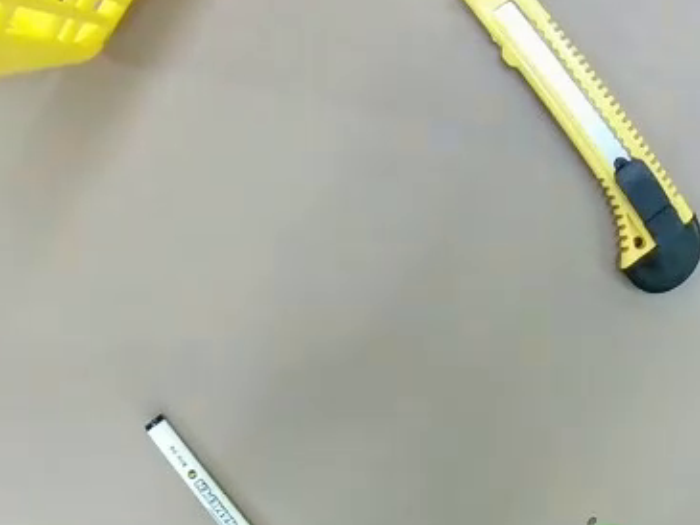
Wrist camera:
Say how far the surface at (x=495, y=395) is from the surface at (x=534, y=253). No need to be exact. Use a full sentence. The distance of the surface at (x=495, y=395) from the surface at (x=534, y=253) is about 62 mm.
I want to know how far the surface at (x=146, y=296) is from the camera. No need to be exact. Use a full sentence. In this image, the depth of the surface at (x=146, y=296) is roughly 295 mm.
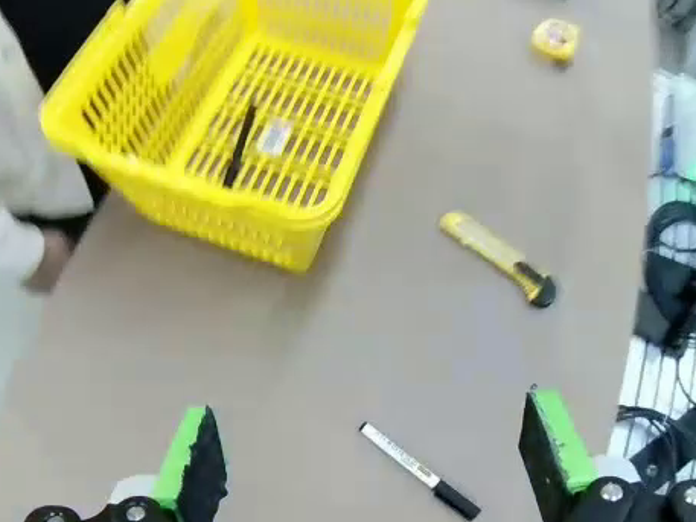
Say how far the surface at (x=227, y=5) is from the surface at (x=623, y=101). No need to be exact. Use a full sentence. The distance of the surface at (x=227, y=5) from the surface at (x=623, y=101) is about 530 mm.
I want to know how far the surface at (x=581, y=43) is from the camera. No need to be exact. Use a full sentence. In this image, the depth of the surface at (x=581, y=43) is roughly 702 mm.
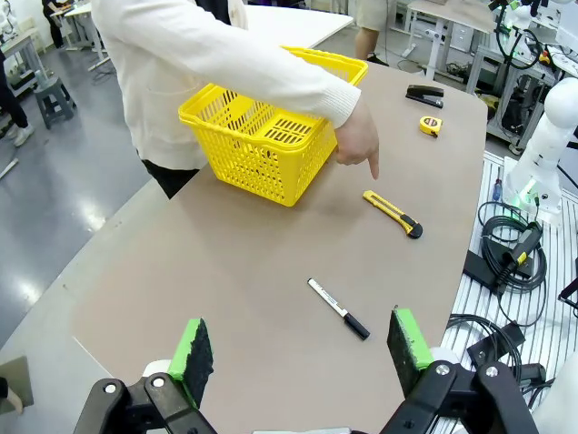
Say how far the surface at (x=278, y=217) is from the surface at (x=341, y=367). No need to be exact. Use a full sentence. The distance of the surface at (x=278, y=217) from the surface at (x=341, y=367) is about 310 mm.
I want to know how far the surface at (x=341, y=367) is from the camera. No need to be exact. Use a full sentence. In this image, the depth of the surface at (x=341, y=367) is roughly 460 mm.
